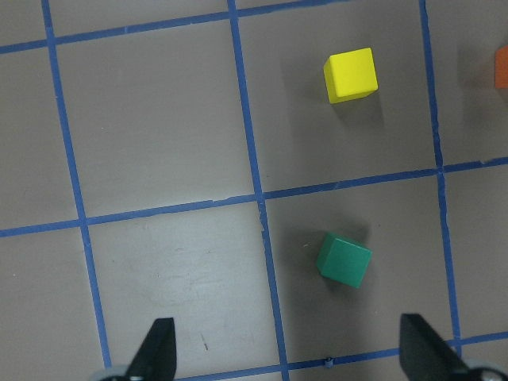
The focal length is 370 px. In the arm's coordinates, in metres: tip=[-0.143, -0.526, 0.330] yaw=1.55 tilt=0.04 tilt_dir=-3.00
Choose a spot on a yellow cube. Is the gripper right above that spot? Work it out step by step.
Yellow cube: pixel (351, 75)
Where the gripper would land: (267, 218)
Error right in the image: about 0.097 m
Error up in the image: about 0.176 m
Image right, in the arm's axes = (cos(yaw), sin(yaw)) = (cos(1.55), sin(1.55)) = (0.021, 1.000)
Image up, in the arm's axes = (-sin(yaw), cos(yaw)) = (-1.000, 0.021)
Move = error right * image right + error up * image up = 0.097 * (0.021, 1.000) + 0.176 * (-1.000, 0.021) = (-0.174, 0.101) m
Target = tip + move = (-0.143, -0.526) + (-0.174, 0.101) = (-0.317, -0.425) m
Distance to move = sqrt((-0.174)^2 + 0.101^2) = 0.201 m
Lined up (within 0.02 m)? 0.201 >= 0.02, so no
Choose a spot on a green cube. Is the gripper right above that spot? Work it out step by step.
Green cube: pixel (343, 259)
Where the gripper would land: (267, 218)
Error right in the image: about 0.091 m
Error up in the image: about -0.043 m
Image right, in the arm's axes = (cos(yaw), sin(yaw)) = (cos(1.55), sin(1.55)) = (0.021, 1.000)
Image up, in the arm's axes = (-sin(yaw), cos(yaw)) = (-1.000, 0.021)
Move = error right * image right + error up * image up = 0.091 * (0.021, 1.000) + (-0.043) * (-1.000, 0.021) = (0.045, 0.090) m
Target = tip + move = (-0.143, -0.526) + (0.045, 0.090) = (-0.098, -0.436) m
Distance to move = sqrt(0.045^2 + 0.090^2) = 0.101 m
Lined up (within 0.02 m)? 0.101 >= 0.02, so no
